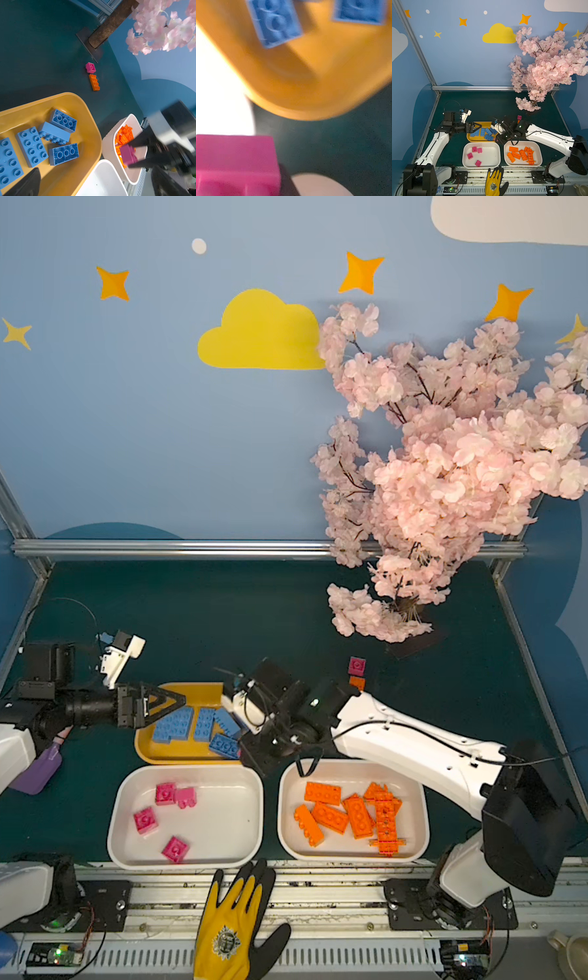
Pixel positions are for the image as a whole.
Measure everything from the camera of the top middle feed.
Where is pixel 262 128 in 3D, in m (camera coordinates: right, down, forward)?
(-0.031, 0.026, 0.223)

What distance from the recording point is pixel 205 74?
8.28 inches

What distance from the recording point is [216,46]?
144 mm

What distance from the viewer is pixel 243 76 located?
15.0 centimetres

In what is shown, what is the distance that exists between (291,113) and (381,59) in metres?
0.064

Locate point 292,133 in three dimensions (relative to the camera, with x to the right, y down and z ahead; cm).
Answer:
(-0.4, 2.8, 22.4)

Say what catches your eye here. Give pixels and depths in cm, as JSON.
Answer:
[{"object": "magenta brick", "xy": [231, 164], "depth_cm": 7.6}]

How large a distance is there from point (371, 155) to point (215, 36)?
159 mm

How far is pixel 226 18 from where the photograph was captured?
19.6 cm

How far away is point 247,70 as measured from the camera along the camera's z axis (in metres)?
0.166

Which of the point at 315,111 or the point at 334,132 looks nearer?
the point at 315,111

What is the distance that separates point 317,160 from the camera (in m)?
0.229

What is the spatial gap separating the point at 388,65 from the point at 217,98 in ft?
0.465

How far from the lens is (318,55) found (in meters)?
0.209

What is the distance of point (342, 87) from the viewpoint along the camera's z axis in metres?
0.166

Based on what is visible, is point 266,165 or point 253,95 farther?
point 253,95

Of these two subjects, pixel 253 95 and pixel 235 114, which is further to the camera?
pixel 235 114
